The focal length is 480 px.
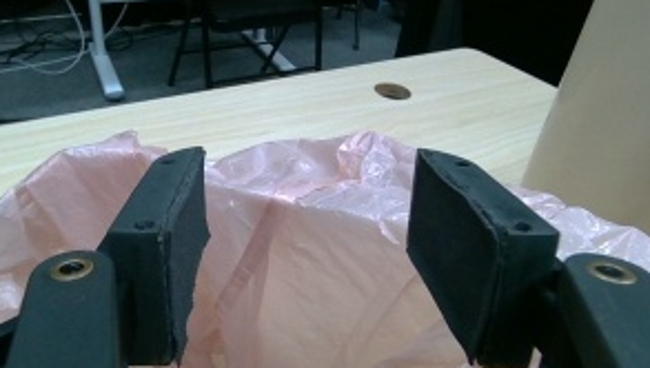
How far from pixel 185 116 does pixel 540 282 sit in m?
0.50

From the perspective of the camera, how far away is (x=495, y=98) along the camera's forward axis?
689 millimetres

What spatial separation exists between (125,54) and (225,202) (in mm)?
2157

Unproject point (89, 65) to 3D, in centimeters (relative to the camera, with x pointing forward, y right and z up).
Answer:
(193.4, -100.5, 50.8)

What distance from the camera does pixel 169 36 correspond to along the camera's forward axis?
89.98 inches

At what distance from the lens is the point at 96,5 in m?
1.82

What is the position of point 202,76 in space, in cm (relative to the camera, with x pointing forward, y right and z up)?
(197.3, -51.7, 45.5)

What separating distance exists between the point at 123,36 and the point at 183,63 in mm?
399

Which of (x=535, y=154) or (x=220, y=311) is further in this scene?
(x=535, y=154)

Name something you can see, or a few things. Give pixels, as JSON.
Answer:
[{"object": "pink film", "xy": [320, 264]}]

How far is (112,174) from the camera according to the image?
18.8 centimetres

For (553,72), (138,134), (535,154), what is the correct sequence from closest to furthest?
(535,154) → (138,134) → (553,72)

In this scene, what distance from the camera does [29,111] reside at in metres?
1.59

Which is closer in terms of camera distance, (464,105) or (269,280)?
(269,280)

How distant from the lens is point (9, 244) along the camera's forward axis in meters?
0.18

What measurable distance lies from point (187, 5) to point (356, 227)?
1.61 m

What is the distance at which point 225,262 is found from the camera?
18.5 centimetres

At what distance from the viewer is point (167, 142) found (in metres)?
0.49
